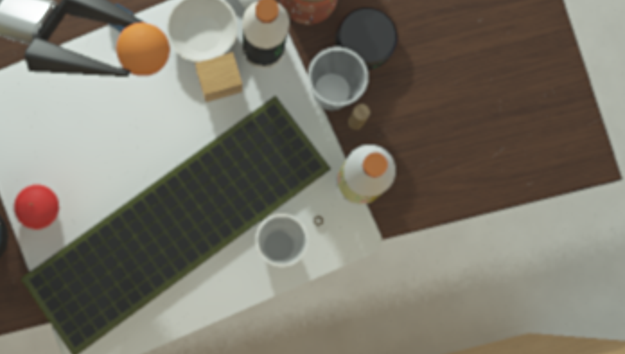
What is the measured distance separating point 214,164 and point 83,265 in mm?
226

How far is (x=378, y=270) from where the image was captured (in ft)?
6.578

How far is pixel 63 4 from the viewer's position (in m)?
1.094

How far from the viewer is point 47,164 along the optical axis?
50.75 inches

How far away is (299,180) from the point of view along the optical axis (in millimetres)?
1298

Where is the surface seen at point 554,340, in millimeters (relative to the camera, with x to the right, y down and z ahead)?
(434, 295, 1759)

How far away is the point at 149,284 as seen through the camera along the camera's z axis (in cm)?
126.0

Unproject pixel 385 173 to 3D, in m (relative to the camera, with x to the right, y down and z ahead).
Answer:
(0.089, -0.005, 1.179)

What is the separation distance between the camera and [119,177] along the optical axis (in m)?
1.294

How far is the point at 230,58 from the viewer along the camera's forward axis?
1276 mm

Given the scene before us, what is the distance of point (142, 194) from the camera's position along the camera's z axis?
127.9 cm

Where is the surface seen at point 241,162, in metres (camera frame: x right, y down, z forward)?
(-0.099, -0.020, 1.293)

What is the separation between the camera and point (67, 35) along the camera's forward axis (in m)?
1.317
